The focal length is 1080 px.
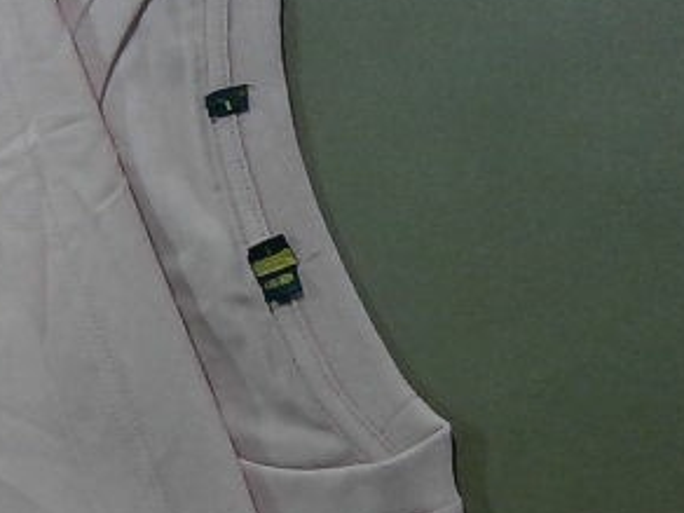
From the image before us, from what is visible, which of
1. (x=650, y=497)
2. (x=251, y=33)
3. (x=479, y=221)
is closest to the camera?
(x=650, y=497)

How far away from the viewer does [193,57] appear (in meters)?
0.312

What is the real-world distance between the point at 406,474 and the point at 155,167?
11.5 centimetres

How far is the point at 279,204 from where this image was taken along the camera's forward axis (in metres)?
0.298

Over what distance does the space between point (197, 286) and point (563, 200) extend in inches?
4.08

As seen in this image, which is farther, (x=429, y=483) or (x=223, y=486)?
(x=223, y=486)

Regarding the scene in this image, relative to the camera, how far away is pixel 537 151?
0.275m

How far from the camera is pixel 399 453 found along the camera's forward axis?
0.907ft

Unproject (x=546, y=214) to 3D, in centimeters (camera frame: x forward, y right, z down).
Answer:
(27.3, 5.1, -1.0)

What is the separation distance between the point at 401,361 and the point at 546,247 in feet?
0.157

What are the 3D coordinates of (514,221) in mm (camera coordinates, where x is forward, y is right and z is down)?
(276, 44, -9)

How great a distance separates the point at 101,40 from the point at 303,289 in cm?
9.9

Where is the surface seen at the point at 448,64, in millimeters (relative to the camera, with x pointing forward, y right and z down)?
(286, 28, -50)

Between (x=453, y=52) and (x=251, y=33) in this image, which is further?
(x=251, y=33)

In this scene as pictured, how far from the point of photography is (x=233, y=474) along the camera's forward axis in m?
0.291

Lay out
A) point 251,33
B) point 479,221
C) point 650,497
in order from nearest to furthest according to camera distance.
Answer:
point 650,497 → point 479,221 → point 251,33

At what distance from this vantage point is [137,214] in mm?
313

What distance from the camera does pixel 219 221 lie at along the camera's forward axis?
30.4 centimetres

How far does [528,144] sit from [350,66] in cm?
5.4

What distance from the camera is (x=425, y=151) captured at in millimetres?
286

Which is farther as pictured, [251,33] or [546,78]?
[251,33]

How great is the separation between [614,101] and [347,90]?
0.071 meters

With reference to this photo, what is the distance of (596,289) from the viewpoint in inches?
10.50
